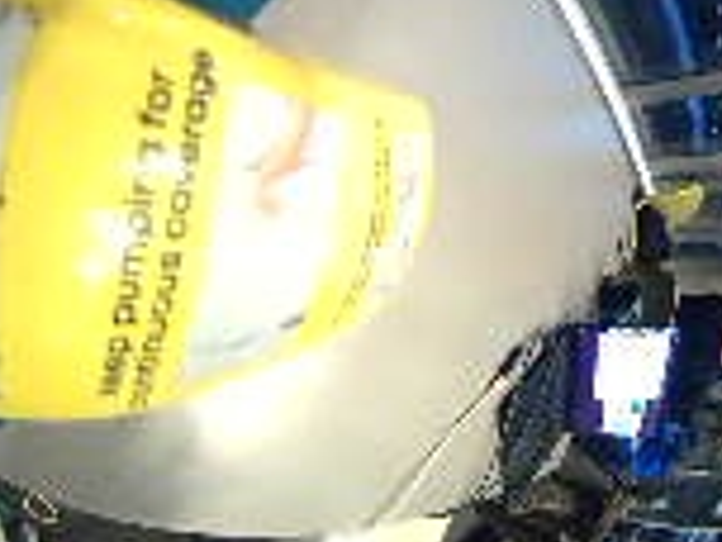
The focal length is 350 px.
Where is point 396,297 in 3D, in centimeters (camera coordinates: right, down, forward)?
(3.8, 2.9, 40.2)

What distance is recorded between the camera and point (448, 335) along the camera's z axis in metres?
0.473

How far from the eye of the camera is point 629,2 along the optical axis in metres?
1.589

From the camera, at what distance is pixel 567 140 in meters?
0.645

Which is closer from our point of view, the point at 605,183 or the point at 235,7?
the point at 235,7

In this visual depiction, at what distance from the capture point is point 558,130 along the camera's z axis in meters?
0.608

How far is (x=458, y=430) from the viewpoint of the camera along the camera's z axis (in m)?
0.538

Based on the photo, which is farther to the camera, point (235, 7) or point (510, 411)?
point (510, 411)

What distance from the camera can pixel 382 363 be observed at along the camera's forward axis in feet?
1.338

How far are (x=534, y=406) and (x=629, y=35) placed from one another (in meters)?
2.663

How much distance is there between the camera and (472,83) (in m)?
0.421

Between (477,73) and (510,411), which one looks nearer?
(477,73)

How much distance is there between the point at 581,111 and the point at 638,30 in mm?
2165

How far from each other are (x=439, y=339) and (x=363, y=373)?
4.60 inches

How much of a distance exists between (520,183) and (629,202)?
0.840 m

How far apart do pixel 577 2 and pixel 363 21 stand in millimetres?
2136

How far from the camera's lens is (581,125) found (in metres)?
0.699

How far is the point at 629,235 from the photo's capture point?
3.515 feet

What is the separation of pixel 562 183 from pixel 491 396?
41.0cm

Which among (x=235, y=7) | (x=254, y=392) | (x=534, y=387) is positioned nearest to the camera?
(x=235, y=7)

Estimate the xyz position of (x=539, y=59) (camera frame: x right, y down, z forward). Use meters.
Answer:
(0.341, -0.358, 0.538)

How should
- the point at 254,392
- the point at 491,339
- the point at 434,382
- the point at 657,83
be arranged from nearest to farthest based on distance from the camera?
the point at 254,392 < the point at 434,382 < the point at 491,339 < the point at 657,83

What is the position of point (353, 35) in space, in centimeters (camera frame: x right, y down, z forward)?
(-0.6, -22.4, 29.6)
